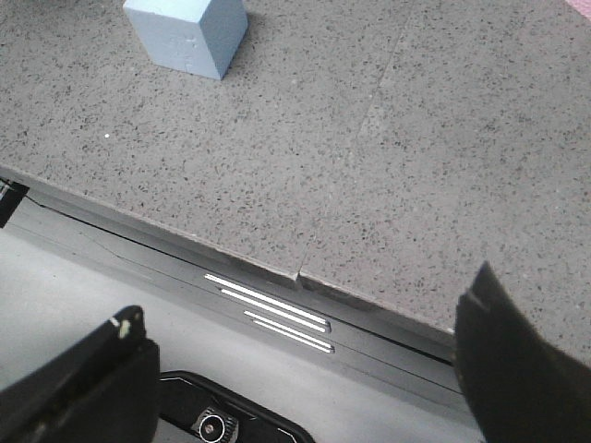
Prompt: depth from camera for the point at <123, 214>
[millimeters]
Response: 321 millimeters

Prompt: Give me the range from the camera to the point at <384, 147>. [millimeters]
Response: 320 millimeters

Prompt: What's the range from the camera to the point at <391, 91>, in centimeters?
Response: 33.7 centimeters

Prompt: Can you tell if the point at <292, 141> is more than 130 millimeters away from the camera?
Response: yep

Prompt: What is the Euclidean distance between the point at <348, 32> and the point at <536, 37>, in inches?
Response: 5.5 inches

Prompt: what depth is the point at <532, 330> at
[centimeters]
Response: 9.4 centimeters

